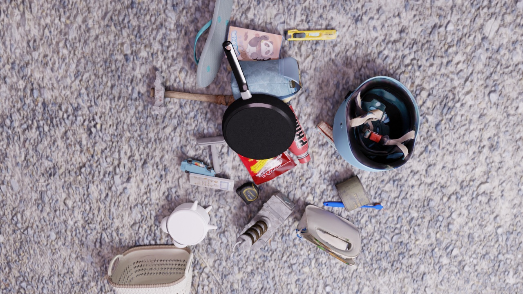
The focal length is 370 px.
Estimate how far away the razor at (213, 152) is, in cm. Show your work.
Opposite edges: (197, 138), (219, 172)
Actual size parallel to the image plane: about 12.4 cm
Size in pixels = sqrt((219 - 197)^2 + (172 - 138)^2) = 40 px
Distance from the camera = focal length * actual size / size in pixels = 370 * 12.4 / 40 = 114.7 cm
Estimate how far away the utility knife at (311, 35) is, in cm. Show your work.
Opposite edges: (285, 35), (337, 34)
Actual size parallel to the image plane: about 14.3 cm
Size in pixels = sqrt((337 - 285)^2 + (35 - 34)^2) = 52 px
Distance from the camera = focal length * actual size / size in pixels = 370 * 14.3 / 52 = 101.8 cm
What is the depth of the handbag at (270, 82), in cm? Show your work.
Opposite edges: (230, 84), (300, 78)
Actual size parallel to the image plane: about 18.9 cm
Size in pixels = sqrt((300 - 230)^2 + (84 - 78)^2) = 70 px
Distance from the camera = focal length * actual size / size in pixels = 370 * 18.9 / 70 = 99.9 cm
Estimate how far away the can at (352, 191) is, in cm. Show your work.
Opposite edges: (345, 179), (358, 207)
Actual size parallel to the image plane: about 9.1 cm
Size in pixels = sqrt((358 - 345)^2 + (207 - 179)^2) = 31 px
Distance from the camera = focal length * actual size / size in pixels = 370 * 9.1 / 31 = 108.6 cm
